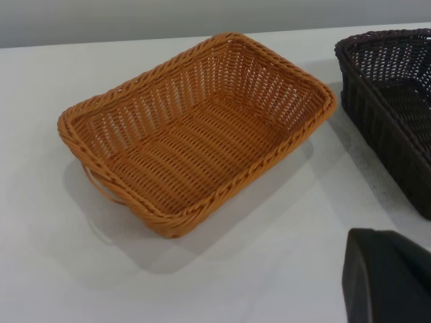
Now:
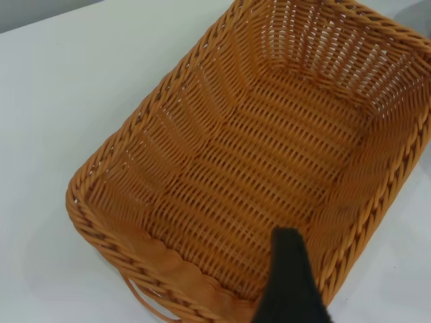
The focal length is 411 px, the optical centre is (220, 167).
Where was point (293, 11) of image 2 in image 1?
[242, 60]
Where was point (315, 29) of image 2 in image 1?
[254, 72]
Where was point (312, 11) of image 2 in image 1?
[253, 60]
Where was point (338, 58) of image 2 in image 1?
[267, 94]
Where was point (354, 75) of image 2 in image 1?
[276, 106]
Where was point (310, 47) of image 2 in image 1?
[250, 85]
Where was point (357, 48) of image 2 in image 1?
[279, 87]
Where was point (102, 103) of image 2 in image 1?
[96, 94]
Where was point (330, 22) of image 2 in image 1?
[264, 68]
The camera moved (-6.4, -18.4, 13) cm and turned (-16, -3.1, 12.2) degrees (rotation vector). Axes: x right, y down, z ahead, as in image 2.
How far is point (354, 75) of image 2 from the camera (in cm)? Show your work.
Same point in image 1: (276, 106)
Lens distortion: small
With the camera's turn undone = (276, 106) rotated by (16, 3.1, -12.2) degrees = (276, -35)
Shift in y = -35 - 75 = -110 px
Pixels from centre = -35 - 167 = -202 px
Depth = (focal length * move down - pixels from centre * move ahead) / shift = (411 * (-18.4) - (-202) * 13) / (-110) = (-7562.4 - (-2626)) / (-110) = -4936.4 / (-110) = 44.9 cm
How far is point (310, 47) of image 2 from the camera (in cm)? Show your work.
Same point in image 1: (250, 85)
Lens distortion: small
With the camera's turn undone = (250, 85) rotated by (16, 3.1, -12.2) degrees = (244, -53)
Shift in y = -53 - 47 = -100 px
Pixels from centre = -53 - 167 = -220 px
Depth = (focal length * move down - pixels from centre * move ahead) / shift = (411 * (-18.4) - (-220) * 13) / (-100) = (-7562.4 - (-2860)) / (-100) = -4702.4 / (-100) = 47.0 cm
